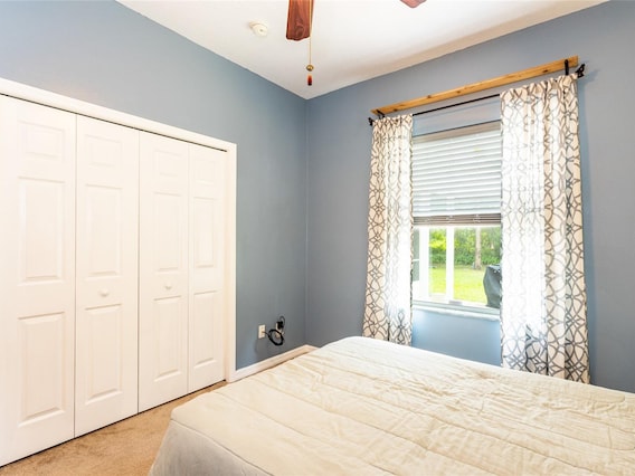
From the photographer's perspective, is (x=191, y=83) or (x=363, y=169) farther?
(x=363, y=169)

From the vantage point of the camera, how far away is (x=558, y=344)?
2.13 m

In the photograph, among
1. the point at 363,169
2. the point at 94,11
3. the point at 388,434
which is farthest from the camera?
the point at 363,169

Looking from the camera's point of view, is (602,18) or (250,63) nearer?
(602,18)

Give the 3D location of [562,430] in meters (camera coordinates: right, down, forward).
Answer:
(0.85, 0.67, 1.13)

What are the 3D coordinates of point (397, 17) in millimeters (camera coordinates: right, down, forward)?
(561, -1550, 2286)

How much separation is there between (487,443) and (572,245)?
1.68 meters

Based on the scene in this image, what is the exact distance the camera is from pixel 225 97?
2.85m

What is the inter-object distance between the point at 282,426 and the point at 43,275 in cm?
171

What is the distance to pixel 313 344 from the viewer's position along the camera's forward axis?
3.60 meters

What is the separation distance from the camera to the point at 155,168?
240 cm

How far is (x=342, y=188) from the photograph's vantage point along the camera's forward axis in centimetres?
337

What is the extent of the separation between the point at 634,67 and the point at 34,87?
3595 millimetres

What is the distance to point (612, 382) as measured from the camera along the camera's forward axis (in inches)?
82.3

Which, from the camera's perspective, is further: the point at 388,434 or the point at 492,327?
the point at 492,327

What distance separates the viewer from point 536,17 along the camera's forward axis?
7.47ft

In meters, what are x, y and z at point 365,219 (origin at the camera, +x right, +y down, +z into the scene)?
(0.47, -0.18, 3.22)

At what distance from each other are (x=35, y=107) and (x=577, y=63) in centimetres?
340

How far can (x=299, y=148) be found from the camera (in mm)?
3581

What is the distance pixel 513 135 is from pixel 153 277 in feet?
9.26

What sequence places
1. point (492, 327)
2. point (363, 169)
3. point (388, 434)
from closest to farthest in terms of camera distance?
point (388, 434) → point (492, 327) → point (363, 169)

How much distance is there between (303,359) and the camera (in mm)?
1799

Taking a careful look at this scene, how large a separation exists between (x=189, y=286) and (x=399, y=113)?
2.39 meters
